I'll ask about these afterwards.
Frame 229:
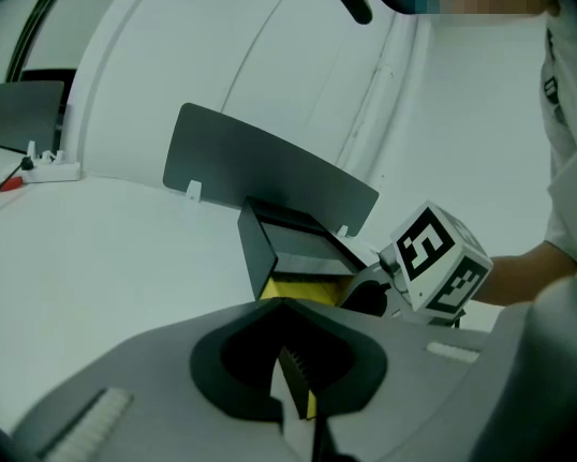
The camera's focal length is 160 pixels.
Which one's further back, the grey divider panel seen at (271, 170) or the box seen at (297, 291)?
grey divider panel

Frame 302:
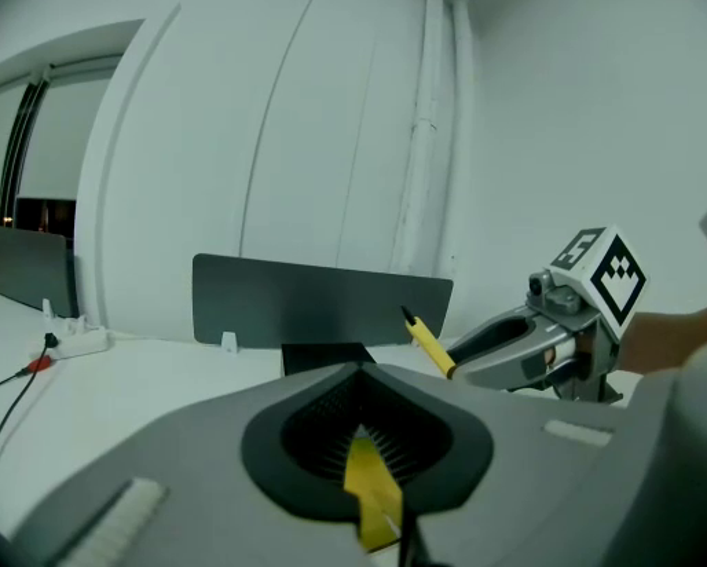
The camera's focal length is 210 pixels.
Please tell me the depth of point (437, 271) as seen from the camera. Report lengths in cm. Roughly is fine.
78

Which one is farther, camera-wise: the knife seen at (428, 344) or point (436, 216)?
point (436, 216)

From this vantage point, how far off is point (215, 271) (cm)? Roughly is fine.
45

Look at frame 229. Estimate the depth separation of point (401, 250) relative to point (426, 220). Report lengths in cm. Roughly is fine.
2

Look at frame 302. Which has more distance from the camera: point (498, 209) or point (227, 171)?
point (498, 209)

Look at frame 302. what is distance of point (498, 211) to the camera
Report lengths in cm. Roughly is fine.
76

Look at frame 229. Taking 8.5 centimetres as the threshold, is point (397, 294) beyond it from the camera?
Yep.

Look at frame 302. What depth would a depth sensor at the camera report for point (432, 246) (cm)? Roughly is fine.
80

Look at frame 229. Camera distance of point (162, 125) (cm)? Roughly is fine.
37

